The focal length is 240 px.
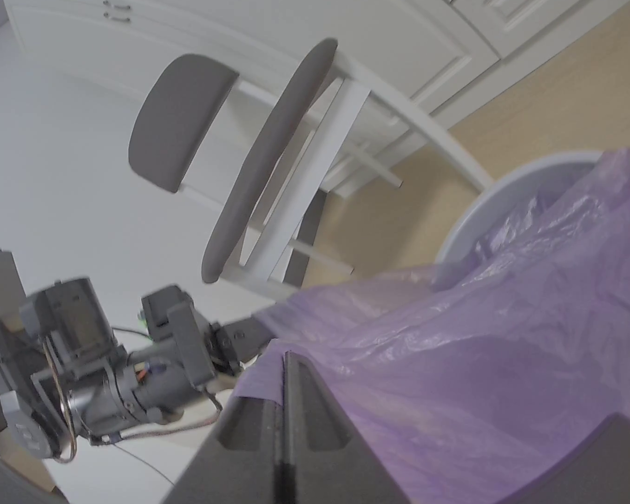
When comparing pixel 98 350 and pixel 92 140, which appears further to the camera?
pixel 92 140

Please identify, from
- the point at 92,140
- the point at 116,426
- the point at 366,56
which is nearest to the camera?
the point at 116,426

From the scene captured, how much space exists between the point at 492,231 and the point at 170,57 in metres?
0.904

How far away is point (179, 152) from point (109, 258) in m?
0.554

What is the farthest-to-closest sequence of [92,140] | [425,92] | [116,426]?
[92,140]
[425,92]
[116,426]

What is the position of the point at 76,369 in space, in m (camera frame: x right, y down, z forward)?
(-0.163, 0.088, 0.110)

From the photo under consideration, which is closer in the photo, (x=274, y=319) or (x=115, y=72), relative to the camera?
(x=274, y=319)

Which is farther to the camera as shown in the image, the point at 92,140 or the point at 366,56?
the point at 92,140

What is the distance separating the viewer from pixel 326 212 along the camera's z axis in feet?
3.989

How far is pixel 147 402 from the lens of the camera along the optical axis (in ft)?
0.390

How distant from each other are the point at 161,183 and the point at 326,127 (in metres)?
0.500

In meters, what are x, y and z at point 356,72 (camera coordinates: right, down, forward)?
(0.063, -0.237, 0.274)

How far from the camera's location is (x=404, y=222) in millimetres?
674

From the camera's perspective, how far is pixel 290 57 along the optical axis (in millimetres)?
514

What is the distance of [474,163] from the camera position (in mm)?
367

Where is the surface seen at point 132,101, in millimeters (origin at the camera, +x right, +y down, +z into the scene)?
(-776, -652, 733)

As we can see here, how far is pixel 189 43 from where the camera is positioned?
19.02 inches

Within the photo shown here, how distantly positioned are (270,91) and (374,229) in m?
0.548

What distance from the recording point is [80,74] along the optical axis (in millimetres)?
553

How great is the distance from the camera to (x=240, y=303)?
962mm

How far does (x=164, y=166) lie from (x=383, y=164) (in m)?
0.718

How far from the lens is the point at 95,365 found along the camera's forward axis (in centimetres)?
11.7

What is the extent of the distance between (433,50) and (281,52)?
0.377 metres
